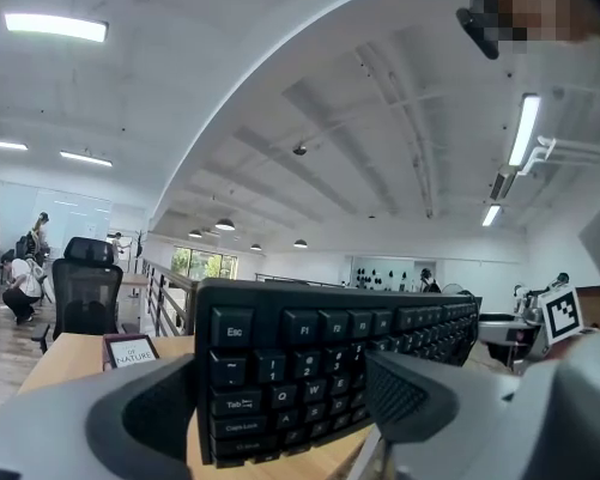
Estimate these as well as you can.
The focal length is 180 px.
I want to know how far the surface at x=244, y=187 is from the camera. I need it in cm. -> 492.2 centimetres, roughly.
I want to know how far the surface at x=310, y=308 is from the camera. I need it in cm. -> 9.6 centimetres, roughly.
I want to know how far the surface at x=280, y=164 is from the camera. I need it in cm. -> 407.8 centimetres, roughly.
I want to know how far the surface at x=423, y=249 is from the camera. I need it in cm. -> 513.7 centimetres, roughly.
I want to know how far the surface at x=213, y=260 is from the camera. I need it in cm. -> 700.7 centimetres, roughly.
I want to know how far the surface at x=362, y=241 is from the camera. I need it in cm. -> 636.4 centimetres, roughly.
